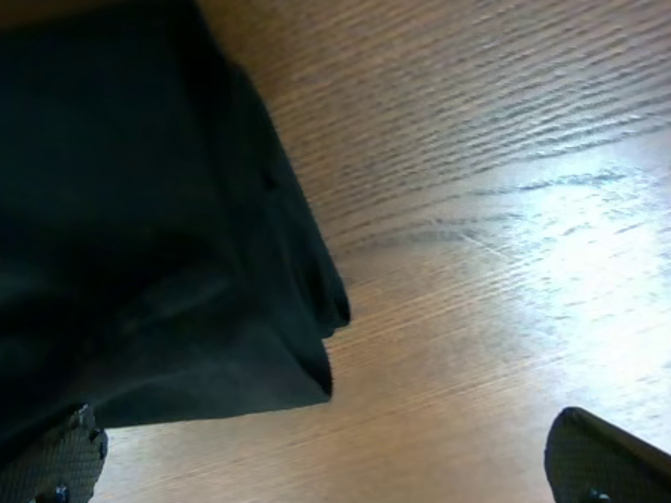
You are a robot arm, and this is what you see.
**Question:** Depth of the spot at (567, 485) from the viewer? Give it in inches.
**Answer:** 3.5 in

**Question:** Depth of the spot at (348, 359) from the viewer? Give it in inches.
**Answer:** 7.7 in

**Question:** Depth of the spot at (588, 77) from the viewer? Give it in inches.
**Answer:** 5.6 in

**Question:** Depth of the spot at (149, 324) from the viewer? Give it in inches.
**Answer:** 6.5 in

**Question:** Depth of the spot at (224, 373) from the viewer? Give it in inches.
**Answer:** 7.0 in

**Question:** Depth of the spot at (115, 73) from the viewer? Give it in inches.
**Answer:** 5.1 in

